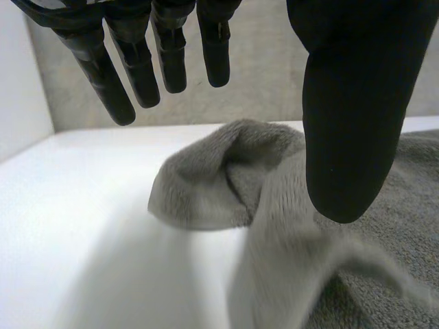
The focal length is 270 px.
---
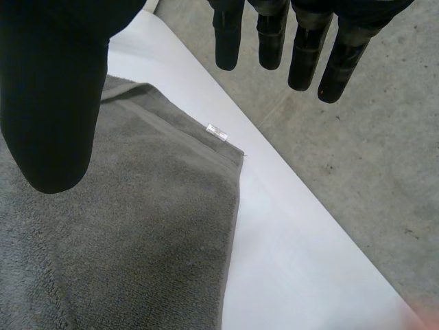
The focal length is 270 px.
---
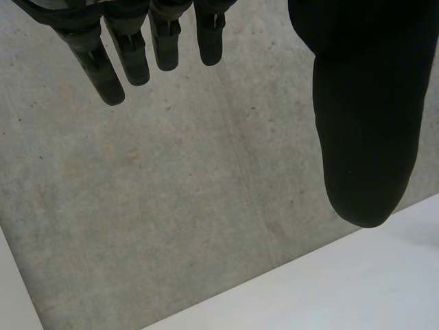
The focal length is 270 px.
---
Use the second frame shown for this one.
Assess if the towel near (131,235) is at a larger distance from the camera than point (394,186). No
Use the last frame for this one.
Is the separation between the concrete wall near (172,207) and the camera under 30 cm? No
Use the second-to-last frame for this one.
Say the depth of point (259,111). 74.1 cm
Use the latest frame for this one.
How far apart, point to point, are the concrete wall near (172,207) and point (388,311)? 48.1 cm
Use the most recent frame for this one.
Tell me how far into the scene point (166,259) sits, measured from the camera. 66.6 cm
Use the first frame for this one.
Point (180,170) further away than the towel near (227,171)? No
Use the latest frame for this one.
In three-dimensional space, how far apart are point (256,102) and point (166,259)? 46.0 cm
